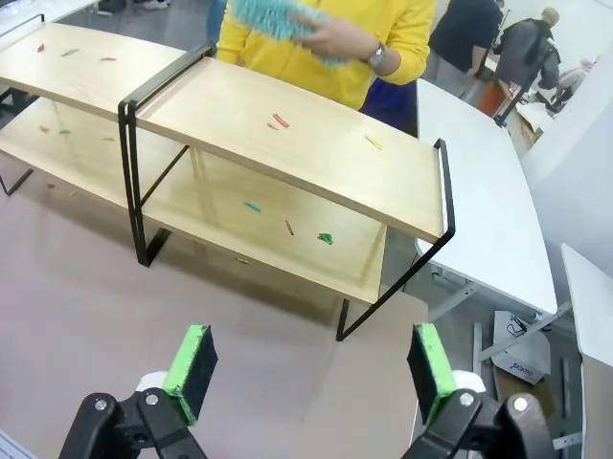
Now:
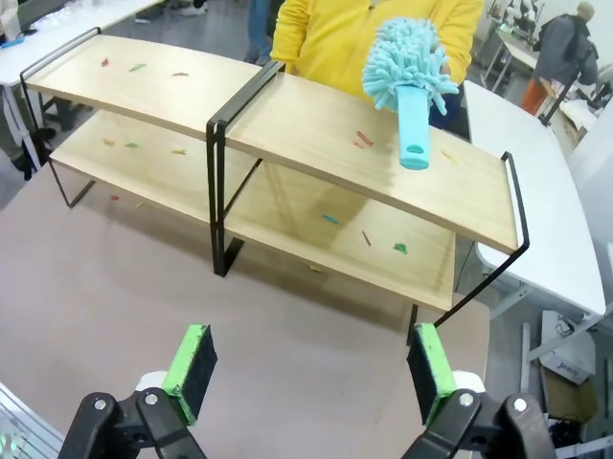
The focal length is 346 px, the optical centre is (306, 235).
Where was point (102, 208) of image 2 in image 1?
[38, 197]
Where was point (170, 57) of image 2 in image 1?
[102, 43]
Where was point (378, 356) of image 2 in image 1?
[307, 351]
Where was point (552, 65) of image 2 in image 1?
[512, 68]
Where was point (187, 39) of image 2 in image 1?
[147, 33]
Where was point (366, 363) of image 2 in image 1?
[293, 359]
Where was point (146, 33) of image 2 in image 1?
[103, 25]
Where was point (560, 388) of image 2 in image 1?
[514, 388]
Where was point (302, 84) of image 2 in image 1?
[226, 68]
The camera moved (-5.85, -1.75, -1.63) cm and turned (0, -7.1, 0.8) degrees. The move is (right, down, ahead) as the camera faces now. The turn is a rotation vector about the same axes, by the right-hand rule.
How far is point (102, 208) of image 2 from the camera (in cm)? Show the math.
Match in image 1: (38, 197)
Lens distortion: too large to triangulate
Depth by eye ≈ 69.3 cm
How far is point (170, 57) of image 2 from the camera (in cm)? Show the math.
Match in image 1: (102, 43)
Lens distortion: too large to triangulate
Depth by eye ≈ 49.0 cm
